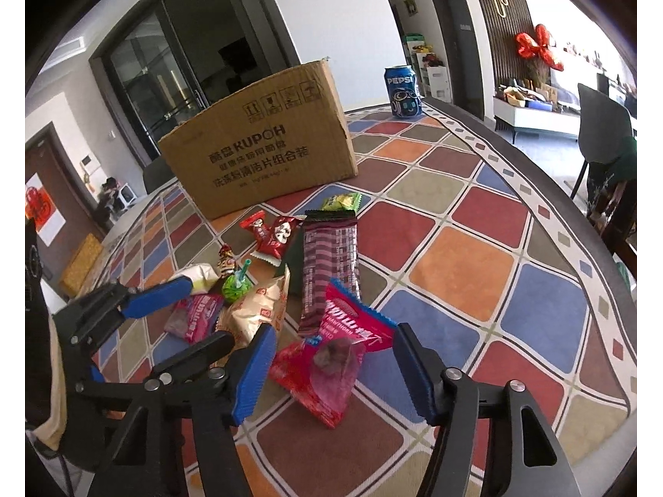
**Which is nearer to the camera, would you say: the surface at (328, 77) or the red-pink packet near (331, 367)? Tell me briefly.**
The red-pink packet near (331, 367).

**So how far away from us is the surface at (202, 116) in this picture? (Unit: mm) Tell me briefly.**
It's roughly 193 millimeters from the lens.

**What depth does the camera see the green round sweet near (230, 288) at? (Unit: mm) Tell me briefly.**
About 180 millimeters.

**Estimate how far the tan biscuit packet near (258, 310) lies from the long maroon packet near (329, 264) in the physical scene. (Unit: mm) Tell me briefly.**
Roughly 59 millimeters in a straight line.

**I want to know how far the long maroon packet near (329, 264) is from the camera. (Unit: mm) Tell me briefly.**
Close to 168 millimeters.

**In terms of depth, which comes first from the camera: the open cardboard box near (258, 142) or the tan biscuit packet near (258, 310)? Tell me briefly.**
Should be the tan biscuit packet.

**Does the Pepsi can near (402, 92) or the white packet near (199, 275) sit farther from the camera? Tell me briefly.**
The Pepsi can.

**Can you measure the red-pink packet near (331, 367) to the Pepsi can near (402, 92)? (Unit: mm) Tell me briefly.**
Best guess: 453 millimeters.

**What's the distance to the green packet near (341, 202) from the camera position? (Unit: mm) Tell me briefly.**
That's 223 millimeters.

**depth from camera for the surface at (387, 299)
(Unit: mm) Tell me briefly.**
Looks like 159 millimeters.

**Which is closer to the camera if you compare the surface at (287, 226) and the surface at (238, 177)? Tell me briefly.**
The surface at (287, 226).

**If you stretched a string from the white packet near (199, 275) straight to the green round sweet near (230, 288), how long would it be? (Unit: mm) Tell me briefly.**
~43 millimeters

